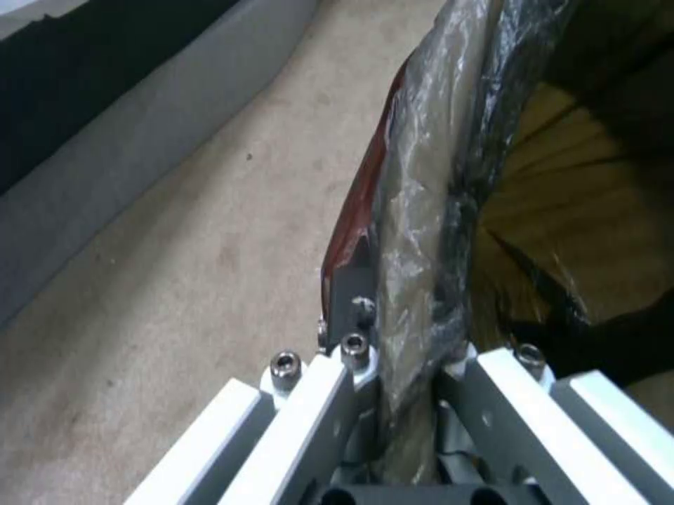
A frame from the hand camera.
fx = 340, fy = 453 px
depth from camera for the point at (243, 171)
~77.5 centimetres
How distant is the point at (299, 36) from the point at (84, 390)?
~97.2 centimetres
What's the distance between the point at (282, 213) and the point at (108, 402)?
~36.7 centimetres
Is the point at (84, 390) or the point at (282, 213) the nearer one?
The point at (84, 390)
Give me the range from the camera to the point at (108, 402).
~49.3 centimetres
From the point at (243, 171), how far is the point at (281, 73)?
~38.3 centimetres
